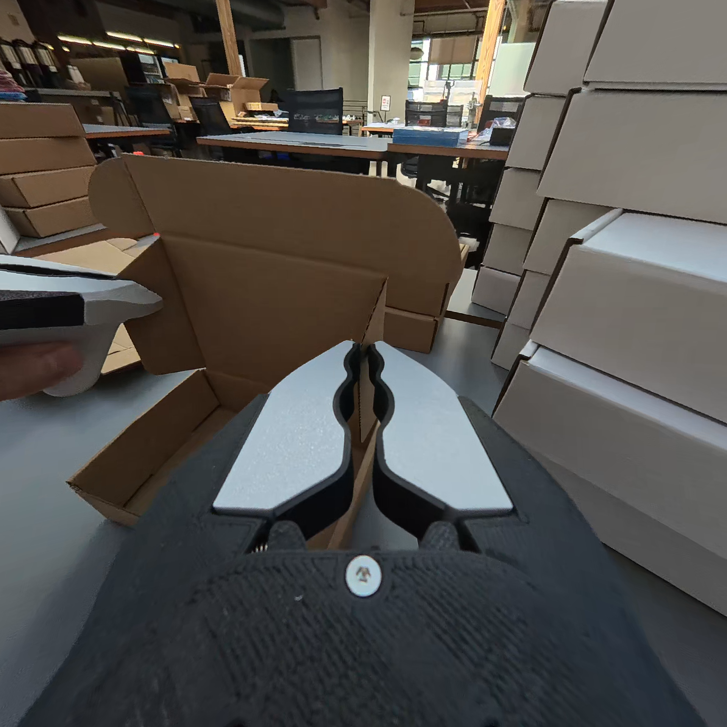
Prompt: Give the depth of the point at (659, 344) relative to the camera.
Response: about 12.7 centimeters

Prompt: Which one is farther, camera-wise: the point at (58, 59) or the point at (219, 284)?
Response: the point at (58, 59)

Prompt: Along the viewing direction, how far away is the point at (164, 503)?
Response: about 6.4 centimeters

